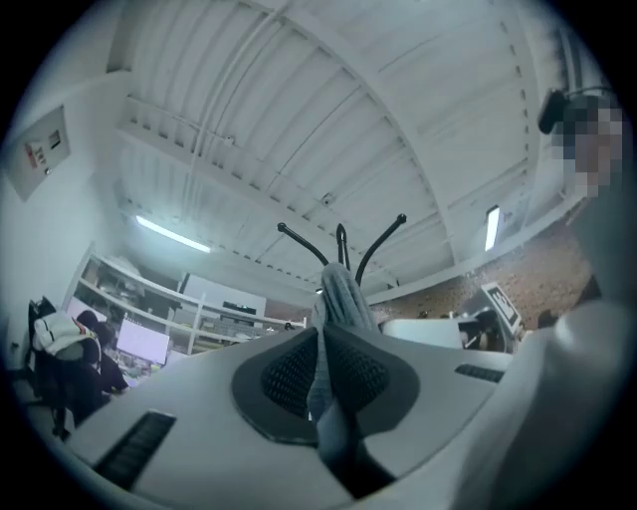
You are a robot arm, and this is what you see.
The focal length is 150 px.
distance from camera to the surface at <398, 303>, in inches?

It's about 129.5 inches away.

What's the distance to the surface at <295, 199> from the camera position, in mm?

I'd say 1681 millimetres.

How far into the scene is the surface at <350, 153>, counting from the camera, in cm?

123.8 centimetres or so.

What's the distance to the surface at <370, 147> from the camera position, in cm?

Approximately 118.0 centimetres.

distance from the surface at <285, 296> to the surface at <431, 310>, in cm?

Around 333.1 centimetres, point to point.

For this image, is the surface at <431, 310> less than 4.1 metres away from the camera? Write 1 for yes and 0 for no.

1

